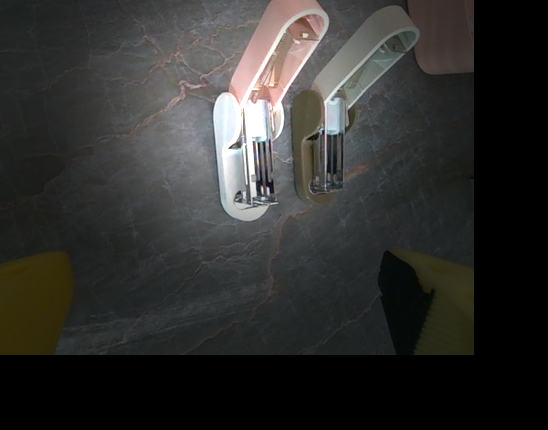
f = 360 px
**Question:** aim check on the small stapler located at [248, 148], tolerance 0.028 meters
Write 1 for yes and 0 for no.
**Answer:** 1

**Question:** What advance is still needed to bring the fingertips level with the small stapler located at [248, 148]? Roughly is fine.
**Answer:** The along-axis distance from the fingertips to the small stapler located at [248, 148] works out to 0.09 meters.

